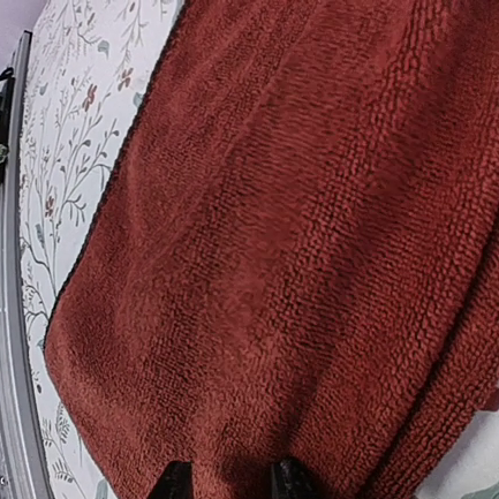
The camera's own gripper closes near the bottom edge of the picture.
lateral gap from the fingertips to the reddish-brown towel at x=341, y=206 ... 2.3 cm right.
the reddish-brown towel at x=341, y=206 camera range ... 8.0 cm.
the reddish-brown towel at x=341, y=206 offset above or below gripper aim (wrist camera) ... 6.6 cm up.
